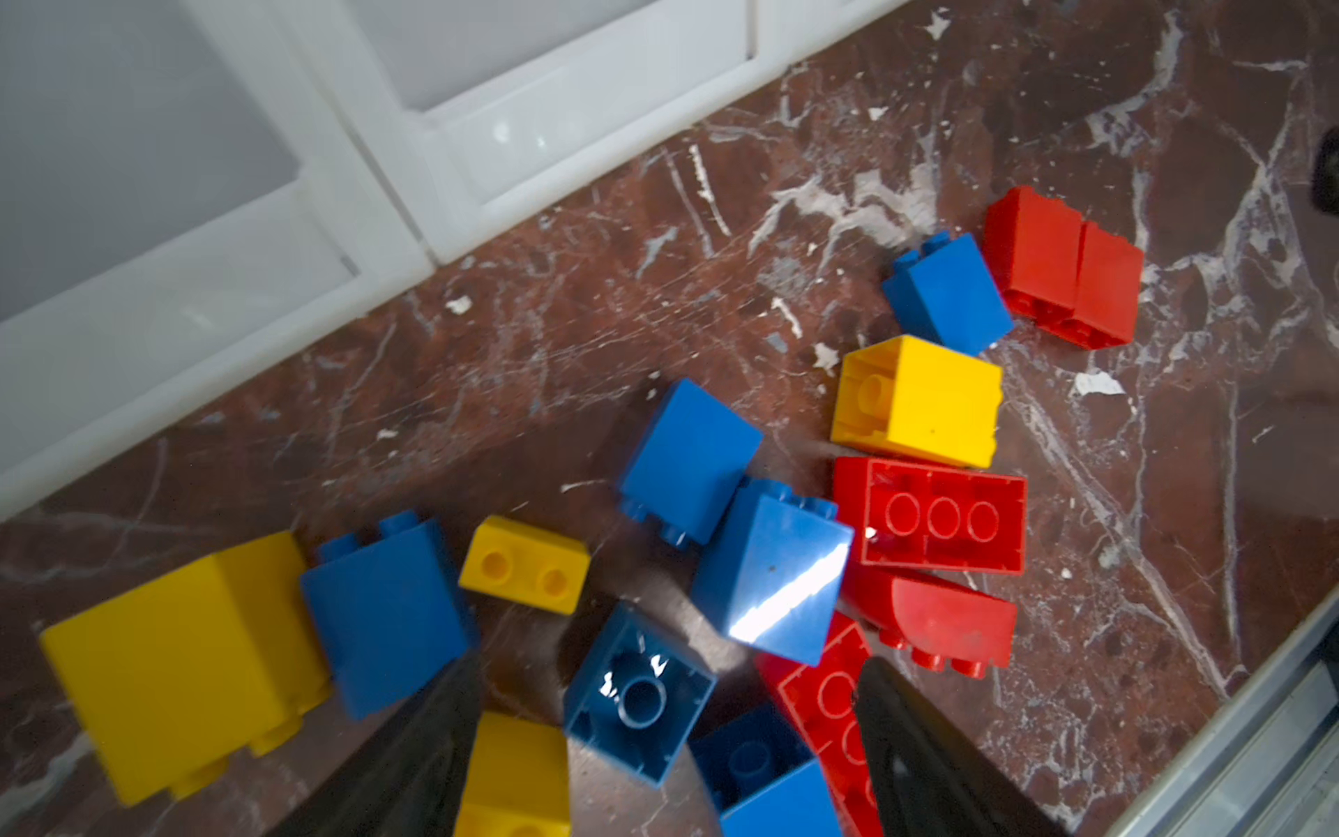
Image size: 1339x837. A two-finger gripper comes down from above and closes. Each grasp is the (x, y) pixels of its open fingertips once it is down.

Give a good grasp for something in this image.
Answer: [[387, 568], [657, 544]]

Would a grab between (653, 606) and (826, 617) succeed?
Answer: Yes

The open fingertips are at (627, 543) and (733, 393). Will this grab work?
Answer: Yes

